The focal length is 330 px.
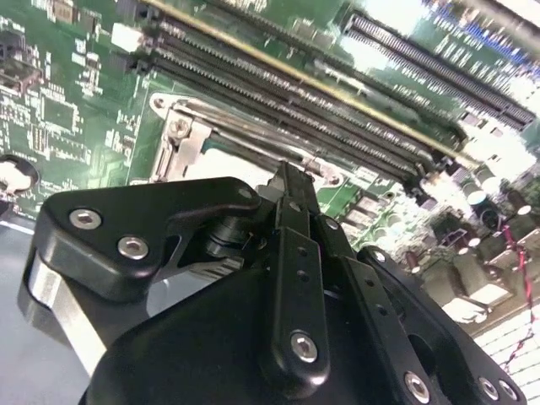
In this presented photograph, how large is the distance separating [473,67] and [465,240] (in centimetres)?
9.4

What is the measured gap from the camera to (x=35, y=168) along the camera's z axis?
18.9cm

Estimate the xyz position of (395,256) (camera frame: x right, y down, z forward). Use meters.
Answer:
(0.080, 0.035, 0.211)

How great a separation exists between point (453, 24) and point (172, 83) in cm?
11.9

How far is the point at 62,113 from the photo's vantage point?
0.165 m

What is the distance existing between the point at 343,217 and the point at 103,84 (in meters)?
0.140

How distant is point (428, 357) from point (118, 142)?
0.541ft

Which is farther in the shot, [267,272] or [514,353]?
[514,353]

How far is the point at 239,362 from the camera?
62 mm

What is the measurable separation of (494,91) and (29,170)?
0.235 metres

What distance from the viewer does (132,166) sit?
183 mm

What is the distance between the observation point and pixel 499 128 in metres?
0.152

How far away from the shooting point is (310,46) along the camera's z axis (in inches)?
5.37

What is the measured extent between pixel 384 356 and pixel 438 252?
0.161 m

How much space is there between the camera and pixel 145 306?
0.072 m

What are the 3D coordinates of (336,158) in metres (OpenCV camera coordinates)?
(0.034, -0.022, 0.169)

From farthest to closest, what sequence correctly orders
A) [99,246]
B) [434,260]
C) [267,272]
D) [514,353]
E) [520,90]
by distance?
[434,260] → [514,353] → [520,90] → [267,272] → [99,246]

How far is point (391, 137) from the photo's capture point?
158 mm

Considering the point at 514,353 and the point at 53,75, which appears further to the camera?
the point at 514,353

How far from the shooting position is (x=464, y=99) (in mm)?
135

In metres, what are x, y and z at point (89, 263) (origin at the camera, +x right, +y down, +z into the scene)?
(-0.035, 0.012, 0.065)

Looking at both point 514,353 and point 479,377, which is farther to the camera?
point 514,353

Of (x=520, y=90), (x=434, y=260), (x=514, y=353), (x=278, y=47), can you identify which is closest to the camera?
(x=278, y=47)
